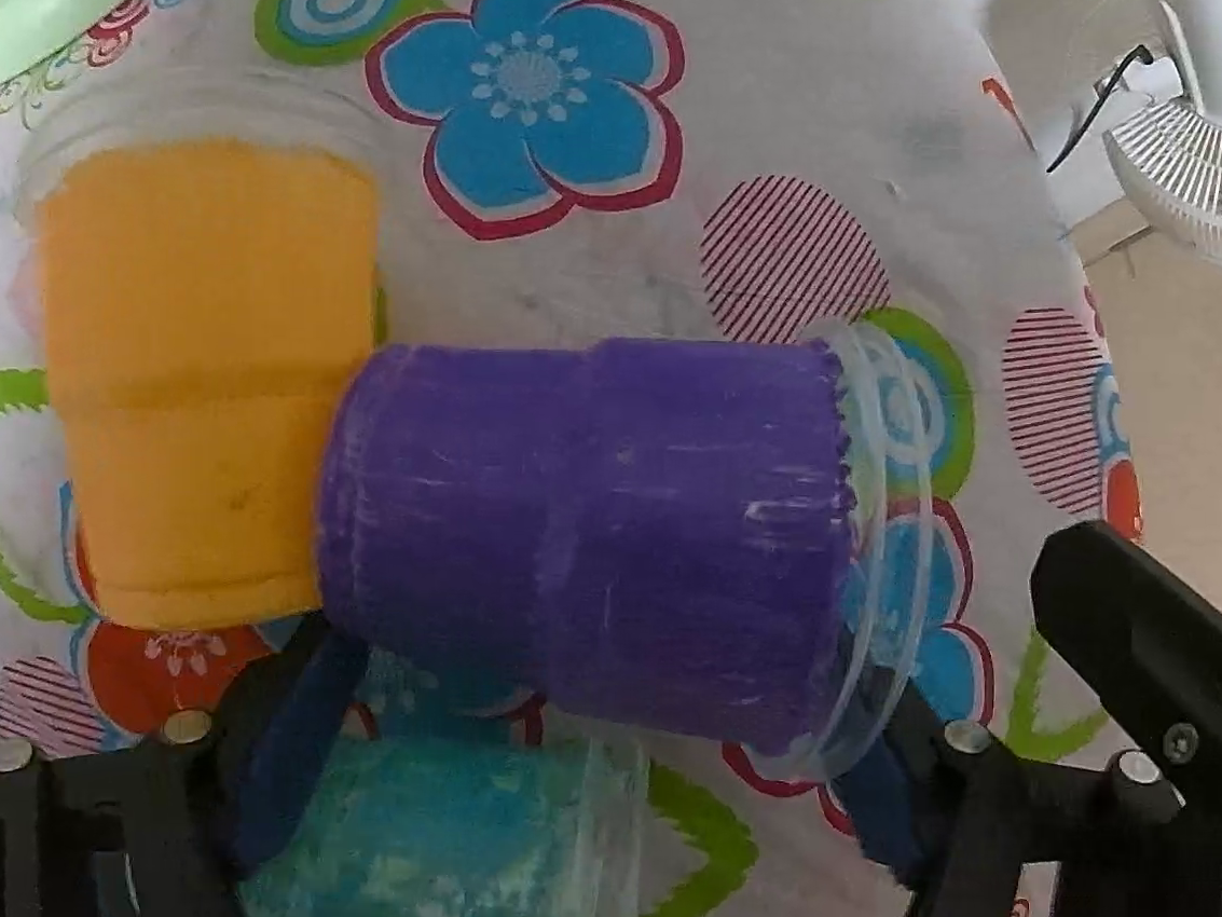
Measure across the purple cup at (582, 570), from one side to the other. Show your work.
Actual size ≈ 5.0 cm
Opposite edges: (579, 713), (589, 351)
Size in pixels = √((589 − 579)² + (713 − 351)²) = 362 px
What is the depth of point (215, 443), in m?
0.087
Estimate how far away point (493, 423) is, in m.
0.085
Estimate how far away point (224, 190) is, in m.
0.084
